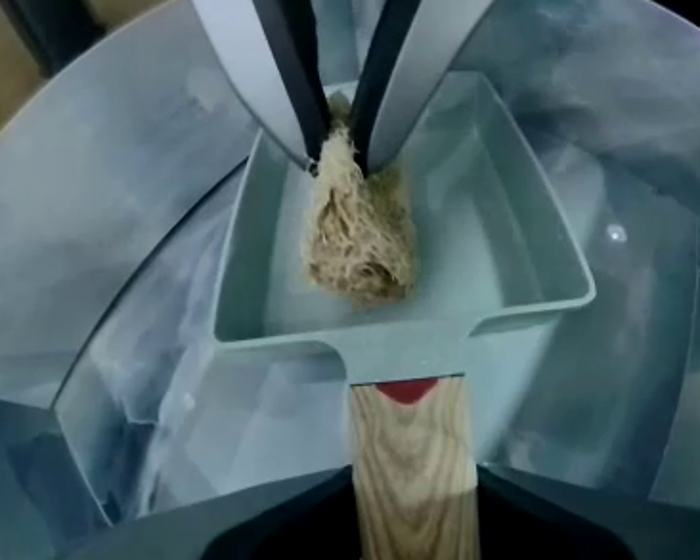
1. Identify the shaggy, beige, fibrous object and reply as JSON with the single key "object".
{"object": "clump of tangled fibres"}
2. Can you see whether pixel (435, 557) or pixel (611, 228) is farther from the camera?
Pixel (611, 228)
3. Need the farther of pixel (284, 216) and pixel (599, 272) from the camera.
Pixel (284, 216)
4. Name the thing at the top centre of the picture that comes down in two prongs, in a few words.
gripper fingers
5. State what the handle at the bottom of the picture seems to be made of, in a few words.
wood, or a wood-look material
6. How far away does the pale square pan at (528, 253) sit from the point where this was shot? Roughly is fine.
Approximately 0.14 m
